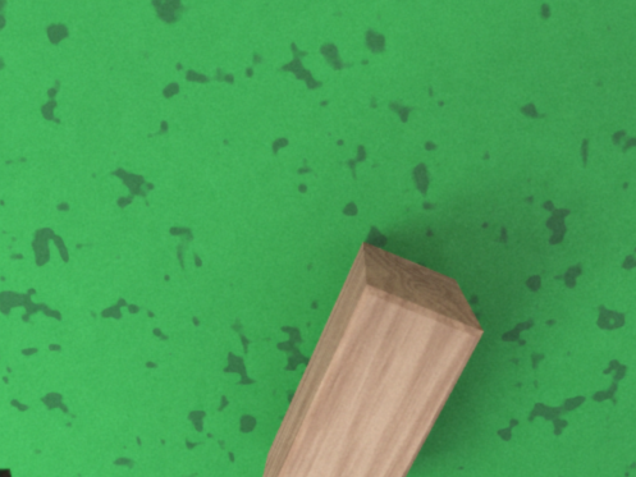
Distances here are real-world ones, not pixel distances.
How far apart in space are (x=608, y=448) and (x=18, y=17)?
0.20 meters

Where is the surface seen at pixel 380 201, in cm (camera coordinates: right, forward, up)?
(1.7, 16.3, 1.0)

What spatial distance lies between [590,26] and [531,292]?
69 millimetres

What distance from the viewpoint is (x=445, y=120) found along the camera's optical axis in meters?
0.16

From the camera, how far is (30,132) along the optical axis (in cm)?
16.3

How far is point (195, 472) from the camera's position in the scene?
186 millimetres

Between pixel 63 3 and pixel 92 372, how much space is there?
0.10 m

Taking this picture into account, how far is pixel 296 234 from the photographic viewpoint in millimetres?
166

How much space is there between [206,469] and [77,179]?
9.5 cm

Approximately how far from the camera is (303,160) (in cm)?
16.1

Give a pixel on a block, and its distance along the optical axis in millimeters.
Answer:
(362, 409), 134 millimeters

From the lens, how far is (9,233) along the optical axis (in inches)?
6.71

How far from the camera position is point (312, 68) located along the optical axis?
0.510ft

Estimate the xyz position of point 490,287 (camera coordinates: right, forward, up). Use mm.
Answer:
(48, 167, -14)

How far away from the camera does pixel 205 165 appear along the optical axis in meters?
0.16
